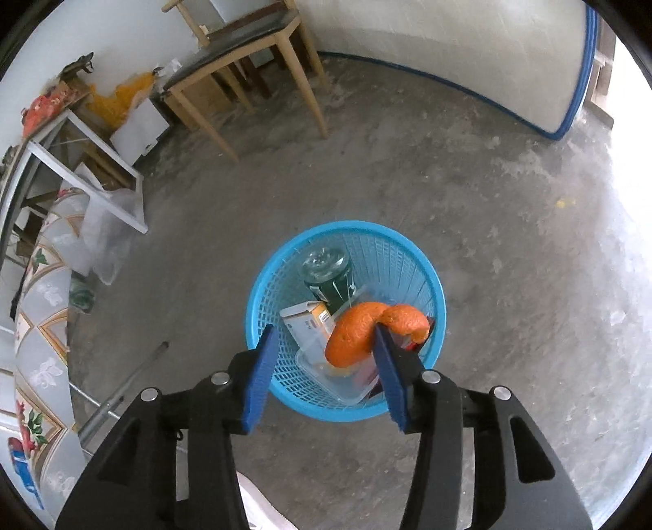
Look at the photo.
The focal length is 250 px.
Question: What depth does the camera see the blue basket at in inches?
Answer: 11.2 inches.

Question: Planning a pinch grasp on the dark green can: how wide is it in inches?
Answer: 3.2 inches.

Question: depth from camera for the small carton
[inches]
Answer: 13.0 inches.

